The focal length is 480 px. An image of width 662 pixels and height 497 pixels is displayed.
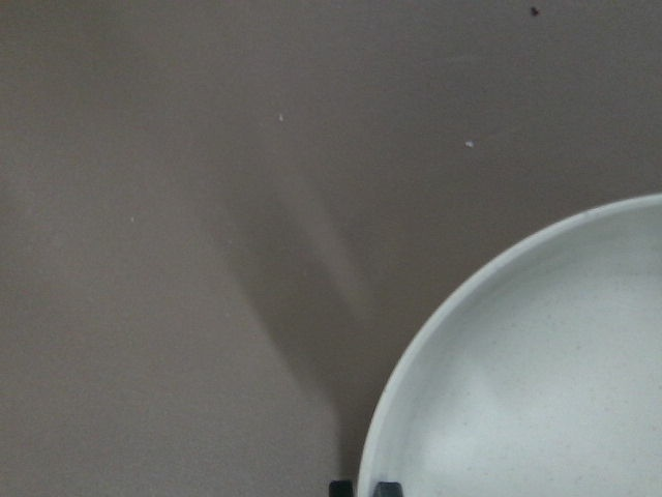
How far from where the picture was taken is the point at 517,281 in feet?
0.517

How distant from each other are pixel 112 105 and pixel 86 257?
49 mm

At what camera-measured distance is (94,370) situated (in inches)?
6.10

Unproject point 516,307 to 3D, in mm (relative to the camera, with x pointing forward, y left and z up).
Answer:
(158, -61, -18)

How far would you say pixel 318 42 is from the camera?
0.504ft

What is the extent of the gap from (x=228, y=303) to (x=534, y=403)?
106mm

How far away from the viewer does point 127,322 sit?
15.5cm

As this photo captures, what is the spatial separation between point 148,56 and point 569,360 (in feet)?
0.548

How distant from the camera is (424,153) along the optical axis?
15.8cm

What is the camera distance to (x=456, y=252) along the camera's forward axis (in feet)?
0.527

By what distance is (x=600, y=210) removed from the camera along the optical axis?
0.502 feet

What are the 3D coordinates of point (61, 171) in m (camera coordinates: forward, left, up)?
(0.151, 0.085, 0.025)

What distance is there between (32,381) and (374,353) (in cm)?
11.1

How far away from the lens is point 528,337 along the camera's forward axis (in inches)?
6.22

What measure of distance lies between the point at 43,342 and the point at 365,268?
10.6 centimetres

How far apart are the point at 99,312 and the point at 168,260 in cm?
2.7

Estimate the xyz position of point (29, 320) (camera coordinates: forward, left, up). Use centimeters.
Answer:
(15.3, 9.6, -2.2)

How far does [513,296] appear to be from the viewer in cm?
15.8
